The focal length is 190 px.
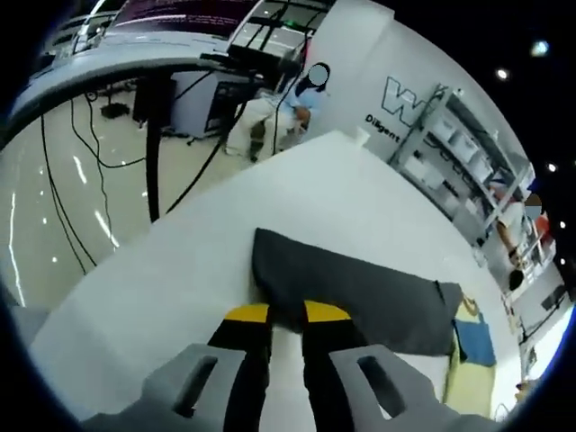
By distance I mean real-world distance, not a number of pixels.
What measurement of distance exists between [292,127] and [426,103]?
1.877 meters

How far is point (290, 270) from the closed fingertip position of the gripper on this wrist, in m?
0.043

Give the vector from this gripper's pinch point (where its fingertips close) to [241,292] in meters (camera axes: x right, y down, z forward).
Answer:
(-0.036, 0.009, 0.011)

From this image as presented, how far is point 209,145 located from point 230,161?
1.133 feet

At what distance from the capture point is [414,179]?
5.797ft

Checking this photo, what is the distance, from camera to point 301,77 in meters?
1.627

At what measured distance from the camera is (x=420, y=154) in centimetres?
205.8

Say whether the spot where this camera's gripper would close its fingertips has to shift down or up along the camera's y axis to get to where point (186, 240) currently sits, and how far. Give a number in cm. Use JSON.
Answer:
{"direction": "up", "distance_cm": 2.9}

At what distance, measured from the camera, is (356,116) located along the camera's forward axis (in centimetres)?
216.4

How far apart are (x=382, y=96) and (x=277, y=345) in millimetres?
2693

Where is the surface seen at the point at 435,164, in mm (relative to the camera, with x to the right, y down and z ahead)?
(1974, -710, 2025)

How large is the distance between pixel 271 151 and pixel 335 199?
4.907ft

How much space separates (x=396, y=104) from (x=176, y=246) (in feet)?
8.879

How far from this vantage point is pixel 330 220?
0.849ft

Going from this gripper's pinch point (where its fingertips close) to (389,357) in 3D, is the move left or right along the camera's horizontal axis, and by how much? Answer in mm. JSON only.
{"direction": "right", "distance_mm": 34}

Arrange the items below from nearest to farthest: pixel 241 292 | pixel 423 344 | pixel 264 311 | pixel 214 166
1. pixel 264 311
2. pixel 241 292
3. pixel 423 344
4. pixel 214 166

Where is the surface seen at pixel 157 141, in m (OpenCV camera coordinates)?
(-0.300, -0.165, 0.325)

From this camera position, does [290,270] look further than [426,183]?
No

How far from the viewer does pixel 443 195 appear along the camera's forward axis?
1.857 meters

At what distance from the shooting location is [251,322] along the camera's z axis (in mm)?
80

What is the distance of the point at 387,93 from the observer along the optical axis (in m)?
1.864

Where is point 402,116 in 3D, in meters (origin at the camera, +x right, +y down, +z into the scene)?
(1.442, -1.291, 1.941)

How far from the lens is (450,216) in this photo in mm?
1757

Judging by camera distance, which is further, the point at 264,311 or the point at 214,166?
the point at 214,166

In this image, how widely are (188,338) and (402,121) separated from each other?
274.6 cm

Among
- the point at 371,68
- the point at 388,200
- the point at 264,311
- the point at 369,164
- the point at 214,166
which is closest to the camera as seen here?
the point at 264,311
